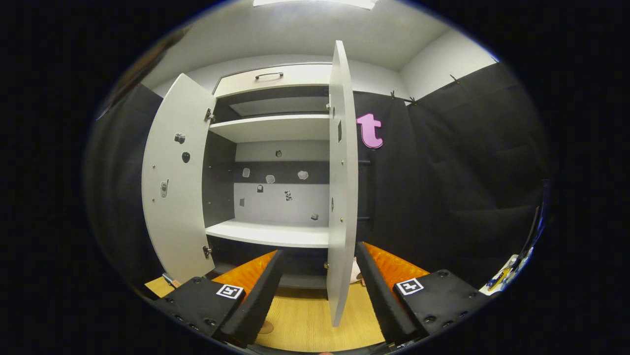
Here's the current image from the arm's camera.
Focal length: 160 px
Question: How far away does the point at (204,164) sit from the point where this was shot?
[A] 778 mm
[B] 1268 mm
[C] 2066 mm
[D] 477 mm
Answer: D

Question: Seen from the camera, which is farther off, the handle near (268,75) or the point at (342,97)?
[A] the point at (342,97)
[B] the handle near (268,75)
Answer: B

Question: Give the range difference of the point at (187,189) relative to the point at (379,289).
[A] 216 mm
[B] 101 mm
[C] 315 mm
[D] 148 mm
Answer: C

